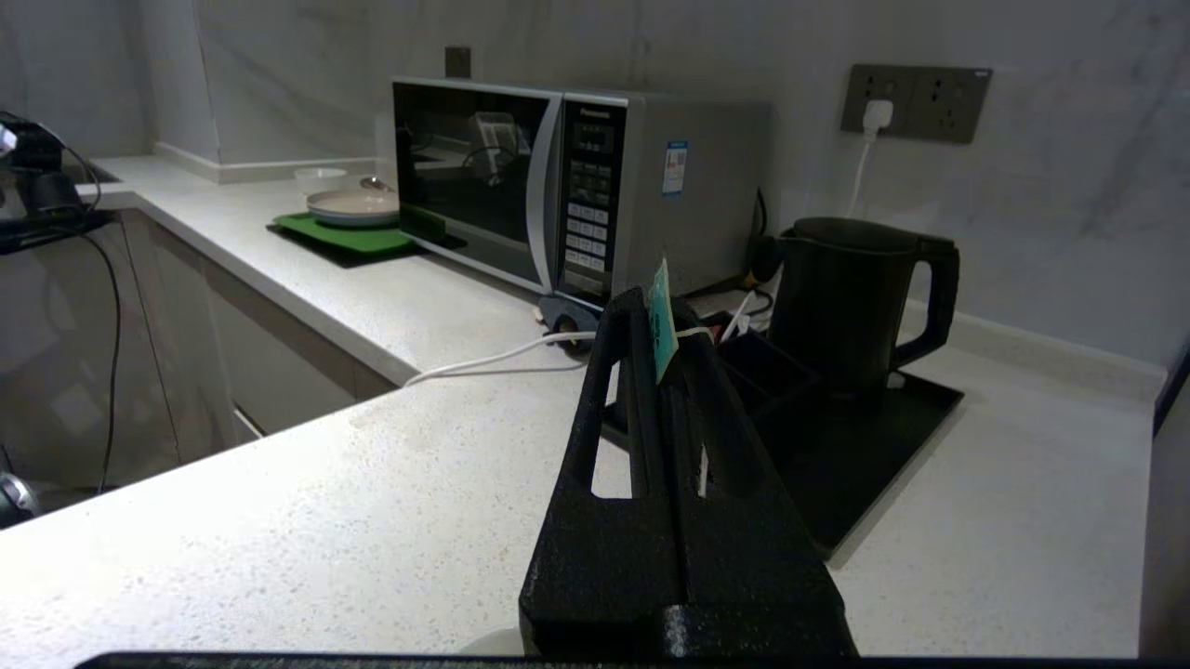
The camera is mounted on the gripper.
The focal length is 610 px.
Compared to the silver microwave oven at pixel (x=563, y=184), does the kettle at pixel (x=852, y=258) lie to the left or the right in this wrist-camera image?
Right.
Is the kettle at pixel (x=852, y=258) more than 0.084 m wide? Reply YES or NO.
YES.
